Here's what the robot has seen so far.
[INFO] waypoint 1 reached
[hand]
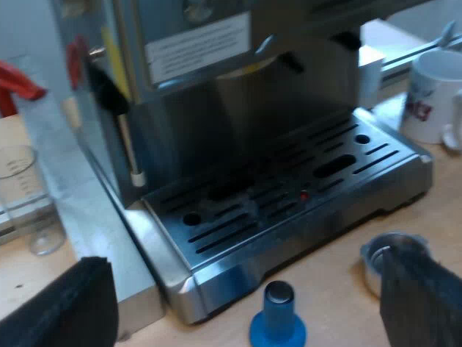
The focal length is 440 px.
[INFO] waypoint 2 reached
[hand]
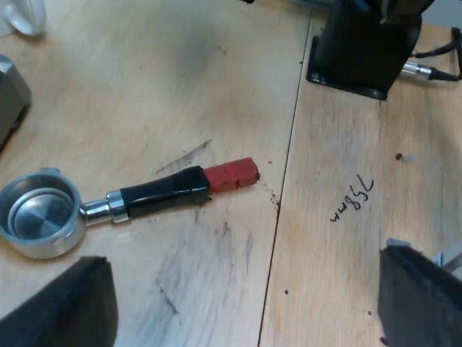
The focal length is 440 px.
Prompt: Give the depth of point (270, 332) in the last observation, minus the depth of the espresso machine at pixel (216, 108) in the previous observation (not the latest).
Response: -12.1 cm.

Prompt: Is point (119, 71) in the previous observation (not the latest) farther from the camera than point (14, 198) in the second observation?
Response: No.

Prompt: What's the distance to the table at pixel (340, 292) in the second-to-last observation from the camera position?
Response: 43.0 cm.

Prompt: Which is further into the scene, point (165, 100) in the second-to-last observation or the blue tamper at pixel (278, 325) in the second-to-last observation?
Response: Point (165, 100) in the second-to-last observation.

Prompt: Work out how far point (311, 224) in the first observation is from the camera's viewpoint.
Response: 43.3 cm.

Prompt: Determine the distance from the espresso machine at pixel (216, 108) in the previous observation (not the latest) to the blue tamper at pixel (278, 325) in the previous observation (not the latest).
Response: 21.9 cm.

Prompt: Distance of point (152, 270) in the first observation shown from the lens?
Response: 40.9 cm.

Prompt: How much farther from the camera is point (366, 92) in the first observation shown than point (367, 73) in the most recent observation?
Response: 13.6 cm.

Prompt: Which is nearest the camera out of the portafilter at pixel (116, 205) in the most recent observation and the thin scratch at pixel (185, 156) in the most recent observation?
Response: The portafilter.

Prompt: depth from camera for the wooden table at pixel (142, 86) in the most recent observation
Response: 46.0 cm.

